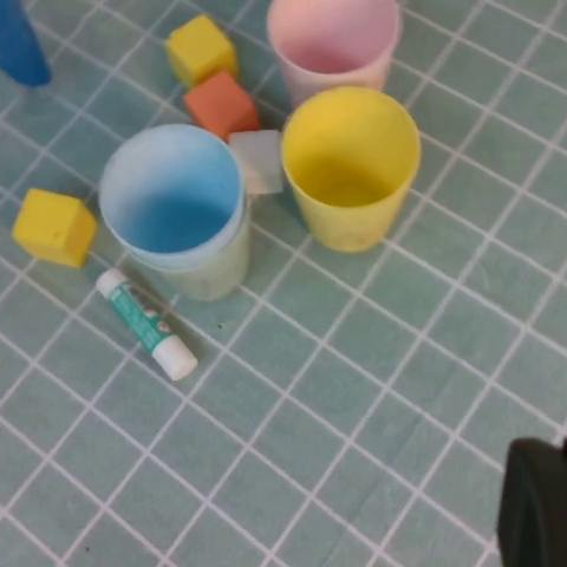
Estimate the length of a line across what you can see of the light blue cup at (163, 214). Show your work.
Real size ≈ 7.8 cm
Endpoints: (105, 222), (245, 205)
Size in the image = √((245 − 105)² + (222 − 205)²) = 141 px
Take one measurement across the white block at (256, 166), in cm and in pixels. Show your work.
Real size ≈ 4.4 cm
Endpoints: (254, 132), (258, 194)
Size in the image = √((258 − 254)² + (194 − 132)²) = 62 px
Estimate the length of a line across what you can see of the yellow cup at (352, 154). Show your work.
Real size ≈ 9.8 cm
Endpoints: (327, 91), (384, 234)
Size in the image = √((384 − 327)² + (234 − 91)²) = 154 px
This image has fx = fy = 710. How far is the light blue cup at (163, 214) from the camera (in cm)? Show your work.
Depth = focal length × real size / size in the image = 710 × 7.8 / 141 = 39.3 cm
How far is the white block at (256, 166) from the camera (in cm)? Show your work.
Depth = focal length × real size / size in the image = 710 × 4.4 / 62 = 50.4 cm
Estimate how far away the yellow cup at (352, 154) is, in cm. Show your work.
Depth = focal length × real size / size in the image = 710 × 9.8 / 154 = 45.2 cm
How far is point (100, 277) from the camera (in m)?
0.490
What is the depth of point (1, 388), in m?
0.482
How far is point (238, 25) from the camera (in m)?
0.567
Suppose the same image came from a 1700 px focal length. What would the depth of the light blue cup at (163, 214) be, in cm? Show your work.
Depth = focal length × real size / size in the image = 1700 × 7.8 / 141 = 94.0 cm
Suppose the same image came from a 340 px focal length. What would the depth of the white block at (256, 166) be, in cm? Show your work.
Depth = focal length × real size / size in the image = 340 × 4.4 / 62 = 24.1 cm
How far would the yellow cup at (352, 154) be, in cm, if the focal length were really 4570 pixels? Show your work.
Depth = focal length × real size / size in the image = 4570 × 9.8 / 154 = 290.8 cm
